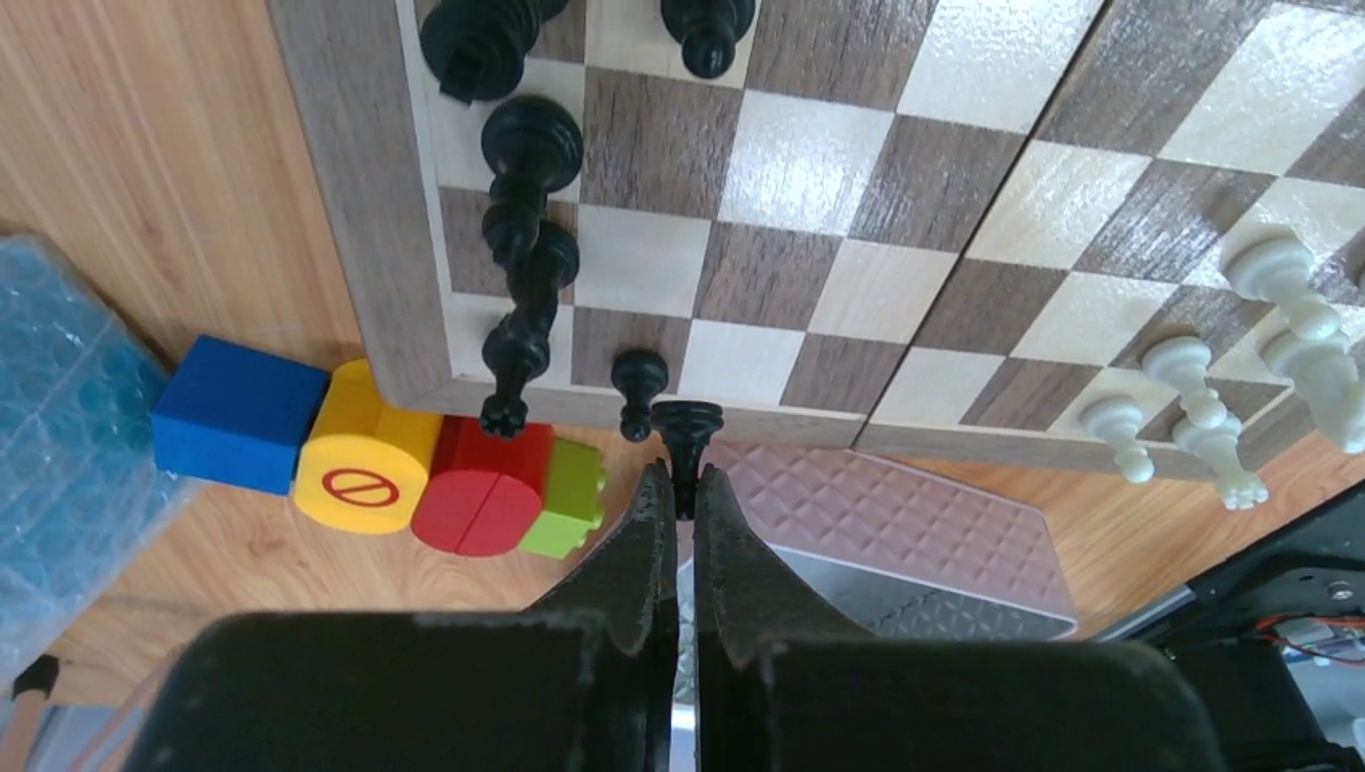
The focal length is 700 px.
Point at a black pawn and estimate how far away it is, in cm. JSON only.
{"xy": [638, 365], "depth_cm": 18.3}
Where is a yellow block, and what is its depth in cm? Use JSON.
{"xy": [372, 441], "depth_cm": 20.8}
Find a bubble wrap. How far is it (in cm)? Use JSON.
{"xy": [87, 497], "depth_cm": 19.7}
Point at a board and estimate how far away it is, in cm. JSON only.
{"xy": [907, 224], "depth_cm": 15.5}
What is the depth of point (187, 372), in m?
0.207
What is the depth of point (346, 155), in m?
0.141
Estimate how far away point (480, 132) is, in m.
0.138
